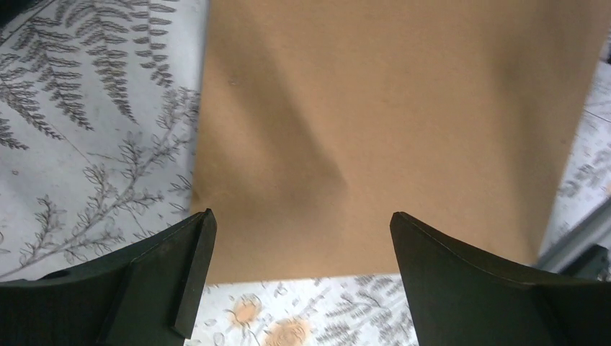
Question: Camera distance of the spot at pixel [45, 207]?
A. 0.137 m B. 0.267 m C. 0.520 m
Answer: A

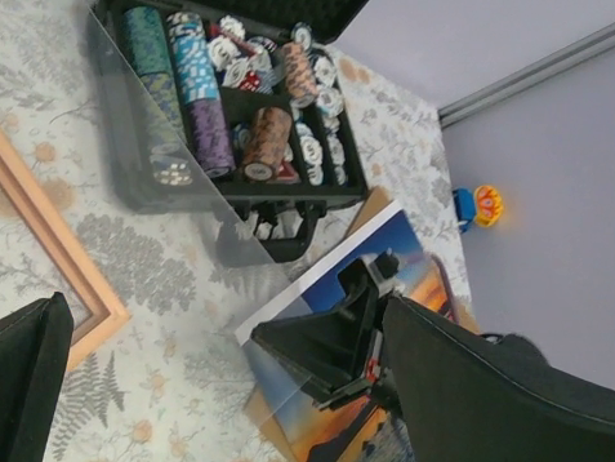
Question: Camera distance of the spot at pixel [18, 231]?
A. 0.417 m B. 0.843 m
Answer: A

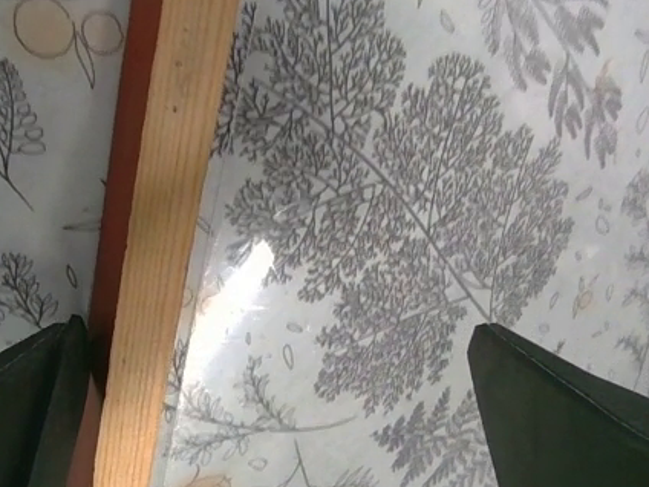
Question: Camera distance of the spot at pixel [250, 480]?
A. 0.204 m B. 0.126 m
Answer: A

